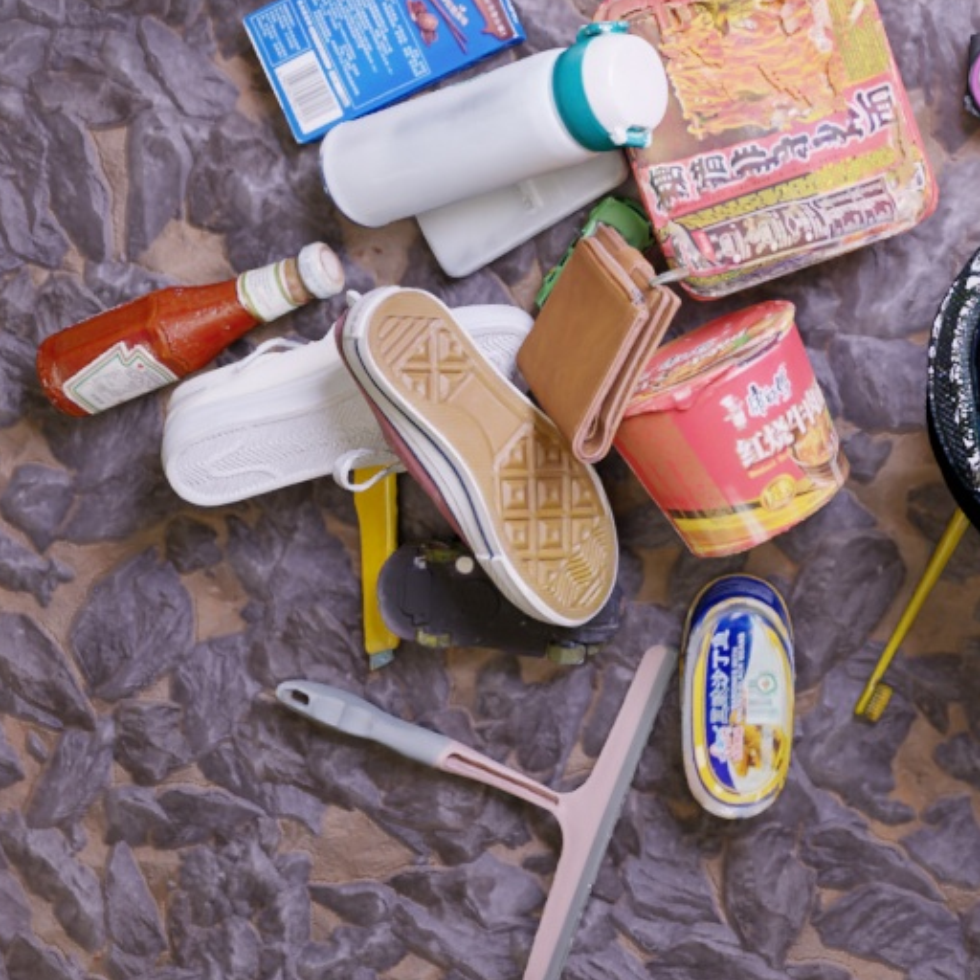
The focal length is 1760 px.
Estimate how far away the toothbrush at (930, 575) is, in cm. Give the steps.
Opposite edges: (961, 510), (863, 721)
Real size across the view ≈ 14.5 cm
Apparent size = √((961 − 863)² + (721 − 510)²) = 233 px
Depth = focal length × real size / apparent size = 1760 × 14.5 / 233 = 109.5 cm
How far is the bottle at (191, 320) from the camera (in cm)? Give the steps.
Opposite edges: (41, 388), (342, 264)
Real size across the view ≈ 20.6 cm
Apparent size = √((342 − 41)² + (388 − 264)²) = 326 px
Depth = focal length × real size / apparent size = 1760 × 20.6 / 326 = 111.2 cm
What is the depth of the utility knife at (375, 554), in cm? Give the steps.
Opposite edges: (376, 475), (377, 668)
Real size across the view ≈ 12.7 cm
Apparent size = √((377 − 376)² + (668 − 475)²) = 193 px
Depth = focal length × real size / apparent size = 1760 × 12.7 / 193 = 115.8 cm
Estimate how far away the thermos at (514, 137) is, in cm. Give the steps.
Opposite edges: (321, 174), (665, 69)
Real size across the view ≈ 20.7 cm
Apparent size = √((665 − 321)² + (174 − 69)²) = 360 px
Depth = focal length × real size / apparent size = 1760 × 20.7 / 360 = 101.2 cm
